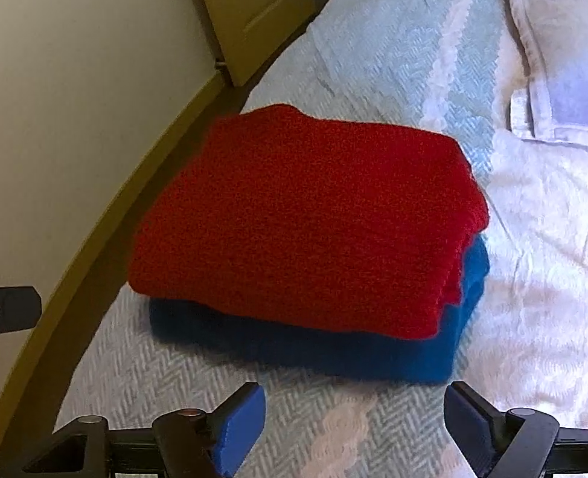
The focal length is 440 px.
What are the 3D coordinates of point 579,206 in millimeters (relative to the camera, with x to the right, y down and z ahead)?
(329, -44, 453)

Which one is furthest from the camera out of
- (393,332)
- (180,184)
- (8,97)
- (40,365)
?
(40,365)

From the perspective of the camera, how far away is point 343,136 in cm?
42.4

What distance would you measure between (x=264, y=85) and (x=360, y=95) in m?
0.166

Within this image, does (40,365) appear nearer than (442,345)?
No

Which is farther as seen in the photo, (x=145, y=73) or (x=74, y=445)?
(x=145, y=73)

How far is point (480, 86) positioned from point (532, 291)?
1.124ft

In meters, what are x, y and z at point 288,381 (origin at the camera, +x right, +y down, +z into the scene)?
(-0.006, 0.125, 0.387)

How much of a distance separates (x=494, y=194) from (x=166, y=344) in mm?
391

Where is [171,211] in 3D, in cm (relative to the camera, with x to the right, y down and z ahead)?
(-10.9, -2.5, 39.4)

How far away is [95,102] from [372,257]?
4.288 feet

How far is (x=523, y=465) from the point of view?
0.065 meters

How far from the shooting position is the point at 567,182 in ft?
1.550

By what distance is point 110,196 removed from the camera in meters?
1.472

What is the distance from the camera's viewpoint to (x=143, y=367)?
0.414 m

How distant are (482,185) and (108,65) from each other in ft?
4.214

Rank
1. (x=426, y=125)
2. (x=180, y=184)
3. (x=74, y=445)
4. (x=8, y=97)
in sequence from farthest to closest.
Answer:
(x=8, y=97)
(x=426, y=125)
(x=180, y=184)
(x=74, y=445)

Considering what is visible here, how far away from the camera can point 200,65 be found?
68.11 inches

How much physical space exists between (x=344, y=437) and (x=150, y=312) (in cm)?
21.8

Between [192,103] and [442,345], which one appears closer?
[442,345]

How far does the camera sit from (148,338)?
428 mm

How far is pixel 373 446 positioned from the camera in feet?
1.091

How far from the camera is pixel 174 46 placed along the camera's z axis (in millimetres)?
1573
